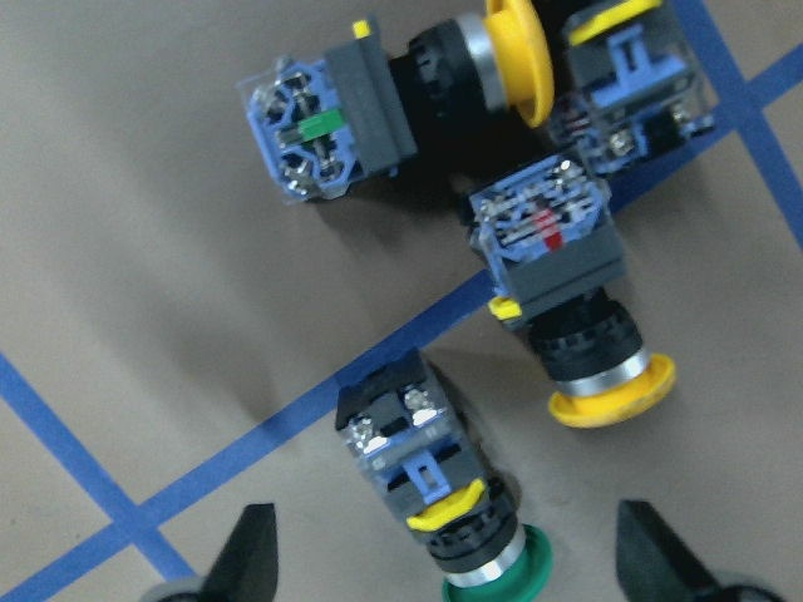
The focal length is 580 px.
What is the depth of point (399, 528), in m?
0.203
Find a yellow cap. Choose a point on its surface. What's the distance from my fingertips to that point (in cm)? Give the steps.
Where the fingertips would meet: pixel (449, 511), depth ≈ 16.0 cm
Yellow cap: pixel (620, 404), depth ≈ 16.3 cm
Ahead = object depth - fingertip depth = 16.3 - 16.0 = 0.3 cm
Right of the fingertips ≈ 4.8 cm
Down from the fingertips ≈ -2.9 cm
Distance = √(ahead² + right² + down²) = √(0.3² + 4.8² + (-2.9)²) = 5.6 cm
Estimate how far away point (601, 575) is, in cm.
21.2
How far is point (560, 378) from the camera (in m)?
0.170
